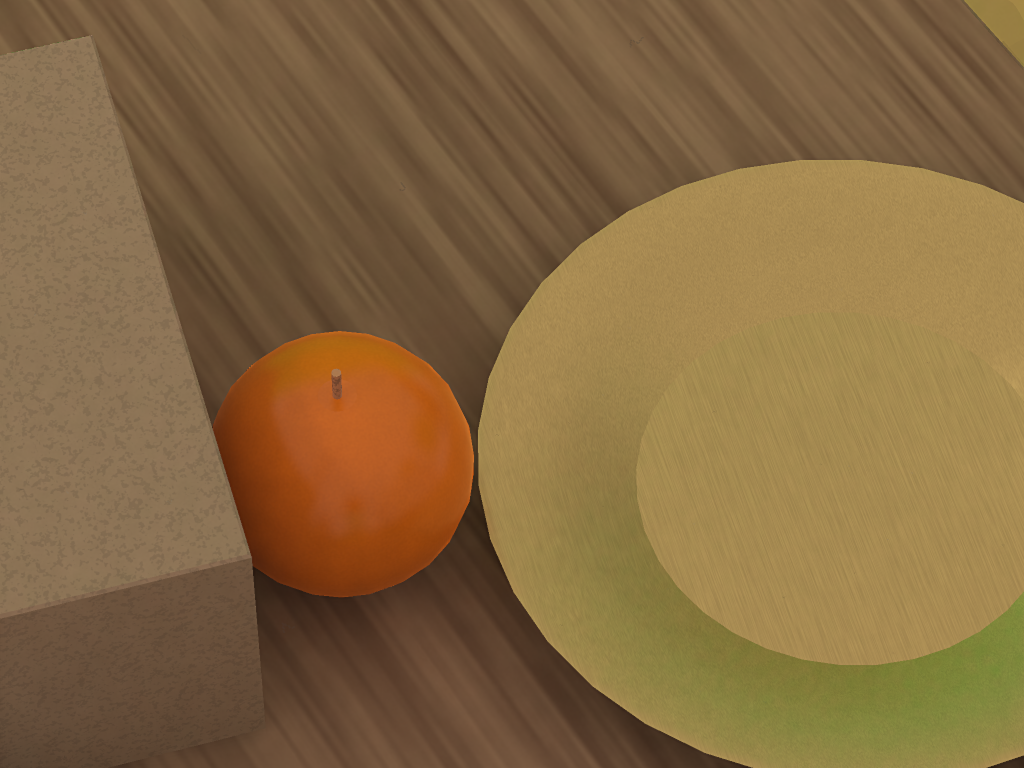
(1) Say the depth of the spot at (583,627).
Solution: About 108.0 centimeters from the camera.
(2) Between the spot at (829,626) and the spot at (583,627), how far is it?
Solution: Estimated: 6.7 centimeters.
(3) dist the spot at (169,273) to the spot at (74,553)?
Solution: About 17.0 centimeters apart.
(4) Depth reading at the spot at (315,581)?
Solution: The spot at (315,581) sits about 107.1 centimeters away.
(5) what is distance of the spot at (829,626) to the camera
Solution: Estimated at 109.4 centimeters.
